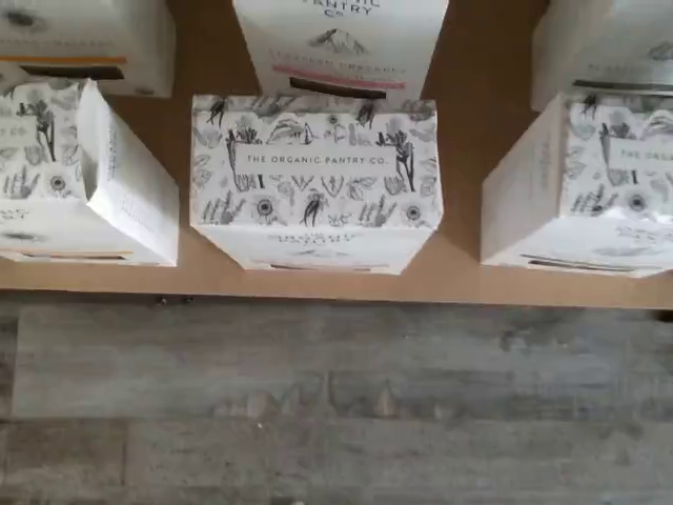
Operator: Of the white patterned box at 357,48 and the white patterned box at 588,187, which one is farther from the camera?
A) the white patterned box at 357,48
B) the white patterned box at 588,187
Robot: A
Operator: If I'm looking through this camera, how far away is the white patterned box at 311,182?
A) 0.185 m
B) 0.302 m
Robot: B
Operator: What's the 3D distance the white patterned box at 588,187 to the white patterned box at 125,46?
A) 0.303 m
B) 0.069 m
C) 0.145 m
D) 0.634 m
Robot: A
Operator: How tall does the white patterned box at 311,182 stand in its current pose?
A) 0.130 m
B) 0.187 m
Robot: B
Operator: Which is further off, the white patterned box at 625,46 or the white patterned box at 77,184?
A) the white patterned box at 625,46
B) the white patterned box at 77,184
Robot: A
